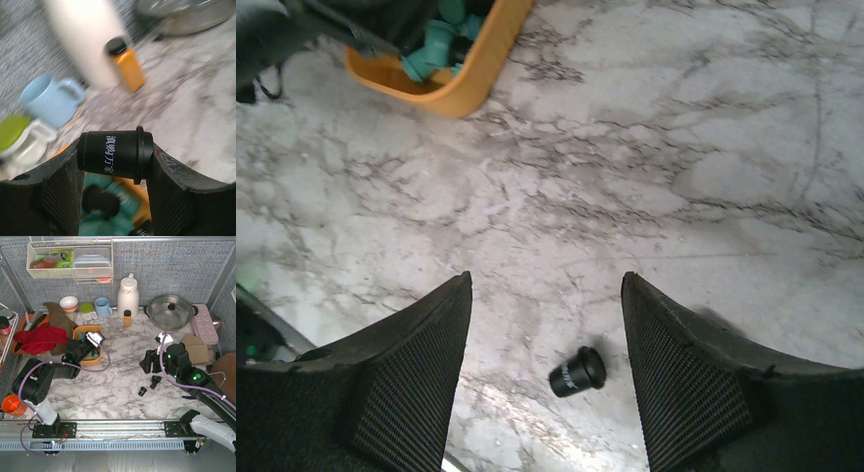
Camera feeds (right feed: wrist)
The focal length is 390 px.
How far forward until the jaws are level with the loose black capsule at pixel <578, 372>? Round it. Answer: approx. 3 cm
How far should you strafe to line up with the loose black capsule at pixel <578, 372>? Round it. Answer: right by 3 cm
